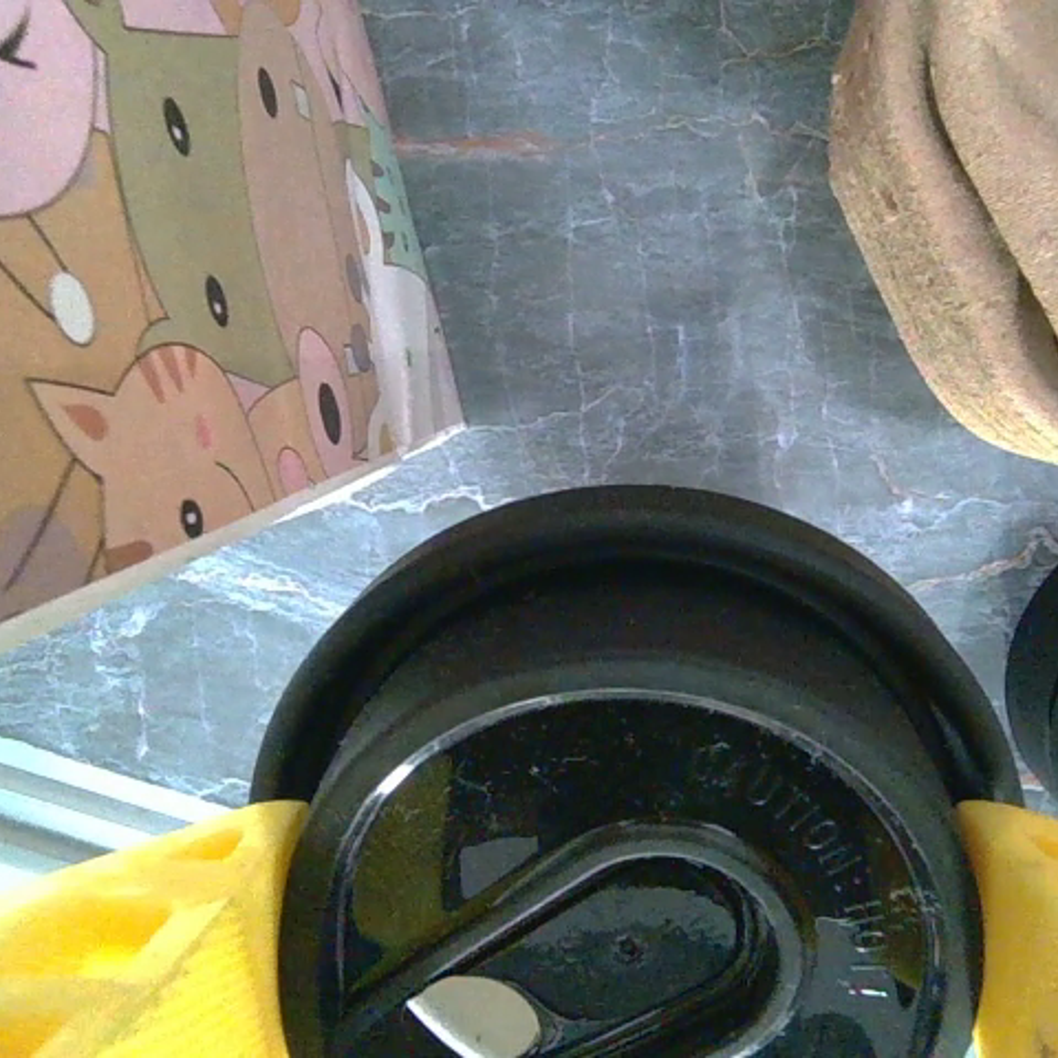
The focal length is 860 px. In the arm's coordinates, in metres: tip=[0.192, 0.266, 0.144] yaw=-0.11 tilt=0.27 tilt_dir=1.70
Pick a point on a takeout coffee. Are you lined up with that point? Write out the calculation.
Takeout coffee: pixel (627, 726)
Spot straight below the gripper: (638, 845)
Gap right in the image ≈ -0.001 m
Gap up in the image ≈ 0.019 m
Image right, in the arm's axes = (cos(yaw), sin(yaw)) = (cos(-0.11), sin(-0.11)) = (0.994, -0.110)
Image up, in the arm's axes = (-sin(yaw), cos(yaw)) = (0.110, 0.994)
Move = gap right × image right + gap up × image up = -0.001 × (0.994, -0.110) + 0.019 × (0.110, 0.994) = (0.001, 0.019) m
Goal = tip + move = (0.192, 0.266) + (0.001, 0.019) = (0.193, 0.285) m
Length of the move = √(0.001² + 0.019²) = 0.019 m
Lined up (within 0.02 m)? 0.019 < 0.02, so yes
